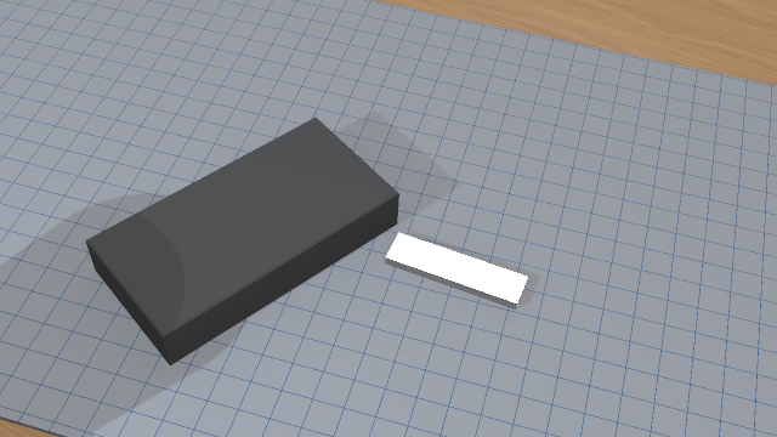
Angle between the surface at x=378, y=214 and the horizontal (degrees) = 89
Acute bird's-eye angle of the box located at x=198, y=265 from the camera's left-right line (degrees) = 40
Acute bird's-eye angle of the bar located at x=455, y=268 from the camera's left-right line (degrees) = 23
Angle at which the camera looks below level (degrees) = 50
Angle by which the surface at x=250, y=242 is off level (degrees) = 0
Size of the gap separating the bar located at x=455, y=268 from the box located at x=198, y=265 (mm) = 7
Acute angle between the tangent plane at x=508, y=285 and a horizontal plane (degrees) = 0
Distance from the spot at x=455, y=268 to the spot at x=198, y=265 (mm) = 115
